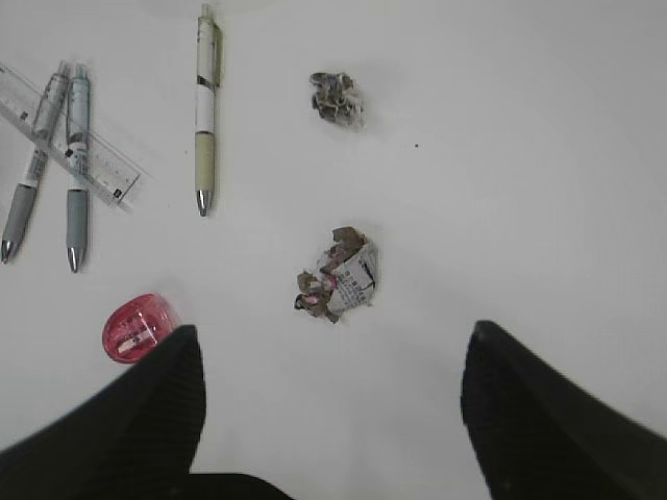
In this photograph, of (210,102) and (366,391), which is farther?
(210,102)

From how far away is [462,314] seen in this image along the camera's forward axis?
0.287 meters

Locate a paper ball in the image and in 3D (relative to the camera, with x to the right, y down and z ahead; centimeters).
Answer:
(343, 275), at (0.4, 2.5, 28.4)

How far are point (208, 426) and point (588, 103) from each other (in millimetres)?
290

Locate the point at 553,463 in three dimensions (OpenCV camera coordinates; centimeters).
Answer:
(3.3, 3.5, 7.7)

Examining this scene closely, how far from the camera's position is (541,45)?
30.3 cm

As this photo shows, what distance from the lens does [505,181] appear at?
29.4cm

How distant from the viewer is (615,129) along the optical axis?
11.26 inches

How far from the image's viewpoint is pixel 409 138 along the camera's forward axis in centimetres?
31.0

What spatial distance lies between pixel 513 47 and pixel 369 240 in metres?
0.143

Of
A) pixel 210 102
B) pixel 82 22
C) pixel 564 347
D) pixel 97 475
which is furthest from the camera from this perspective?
pixel 82 22

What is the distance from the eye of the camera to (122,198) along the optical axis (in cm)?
34.4

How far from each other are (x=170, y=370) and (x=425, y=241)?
219 mm

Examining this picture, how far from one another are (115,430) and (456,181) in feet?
0.831

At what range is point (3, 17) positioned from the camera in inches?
15.56

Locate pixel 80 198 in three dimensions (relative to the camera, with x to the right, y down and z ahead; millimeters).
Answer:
(-170, -22, 343)

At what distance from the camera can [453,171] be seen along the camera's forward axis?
0.988 ft

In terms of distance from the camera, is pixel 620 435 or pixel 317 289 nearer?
pixel 620 435
